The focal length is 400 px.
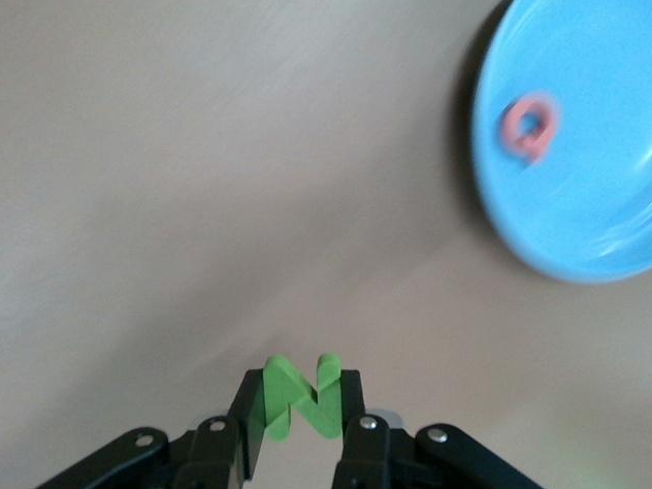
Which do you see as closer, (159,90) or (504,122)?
(159,90)

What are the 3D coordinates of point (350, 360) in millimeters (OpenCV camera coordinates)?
(15, 74, 253)

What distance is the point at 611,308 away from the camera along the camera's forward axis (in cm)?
28.4

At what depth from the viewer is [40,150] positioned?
0.633ft

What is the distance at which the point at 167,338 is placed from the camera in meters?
0.23

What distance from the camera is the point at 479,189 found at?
24.1 centimetres

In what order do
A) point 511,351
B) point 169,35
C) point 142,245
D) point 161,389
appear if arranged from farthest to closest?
point 511,351 → point 161,389 → point 142,245 → point 169,35

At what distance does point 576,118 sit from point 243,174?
0.651ft

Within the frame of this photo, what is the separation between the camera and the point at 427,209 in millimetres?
238

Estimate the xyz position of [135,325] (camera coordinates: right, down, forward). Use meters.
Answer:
(-0.106, 0.045, 0.221)

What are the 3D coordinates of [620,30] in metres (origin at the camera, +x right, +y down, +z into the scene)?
(0.170, -0.124, 0.228)

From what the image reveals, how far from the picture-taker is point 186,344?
230mm

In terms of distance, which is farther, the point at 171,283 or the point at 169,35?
the point at 171,283

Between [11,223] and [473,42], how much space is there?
0.851ft

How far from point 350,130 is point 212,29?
8.5 cm

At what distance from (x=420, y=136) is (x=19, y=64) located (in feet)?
0.66

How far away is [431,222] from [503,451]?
0.19 meters

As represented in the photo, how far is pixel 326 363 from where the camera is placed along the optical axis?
0.15 meters

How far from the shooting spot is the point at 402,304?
0.25 m

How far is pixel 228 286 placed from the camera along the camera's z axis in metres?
0.23

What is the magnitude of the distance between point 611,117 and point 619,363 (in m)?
0.18

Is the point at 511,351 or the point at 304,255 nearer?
the point at 304,255

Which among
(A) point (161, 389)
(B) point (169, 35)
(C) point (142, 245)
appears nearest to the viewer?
(B) point (169, 35)
